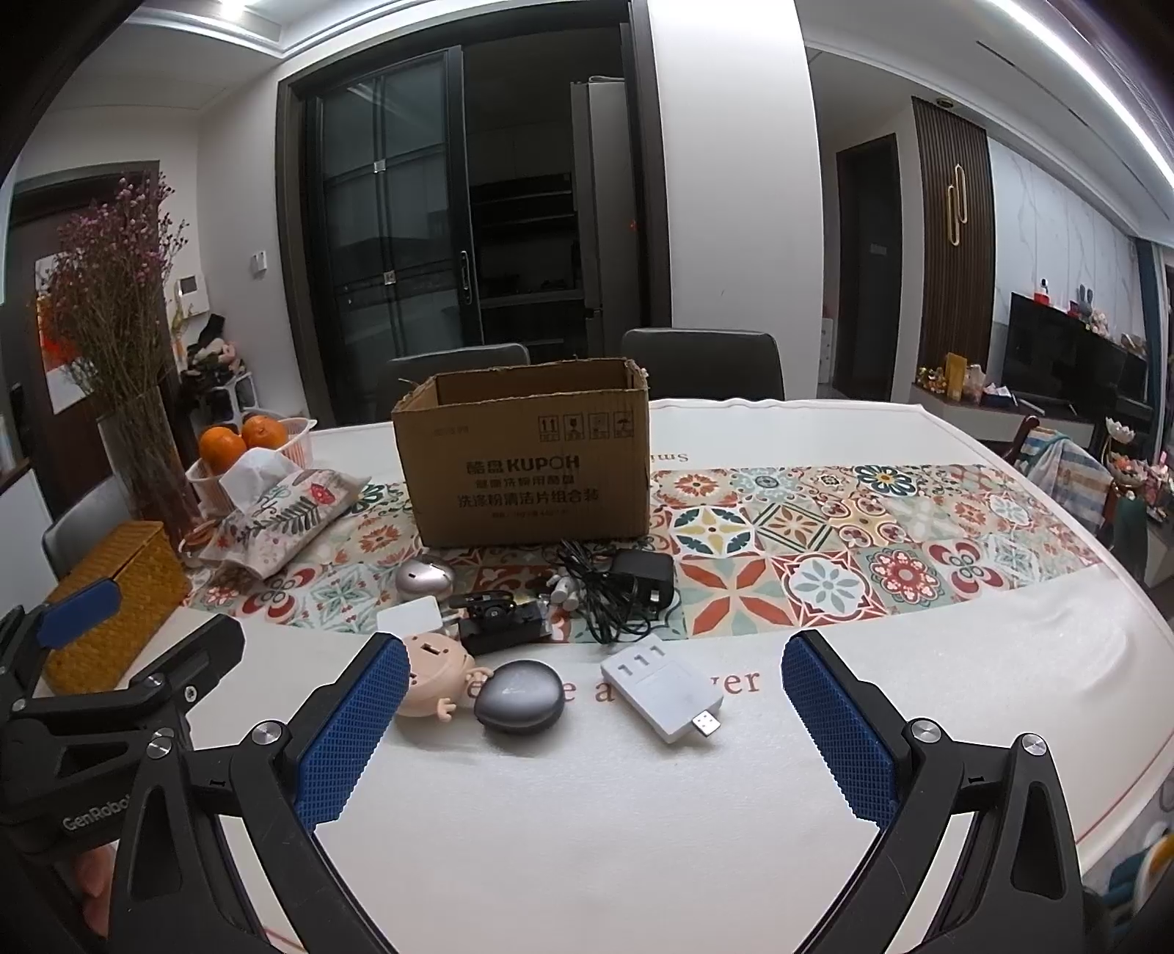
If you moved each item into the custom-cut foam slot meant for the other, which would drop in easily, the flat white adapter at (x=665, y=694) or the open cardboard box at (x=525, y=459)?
the flat white adapter
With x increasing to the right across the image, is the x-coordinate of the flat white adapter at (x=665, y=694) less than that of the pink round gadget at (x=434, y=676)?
no
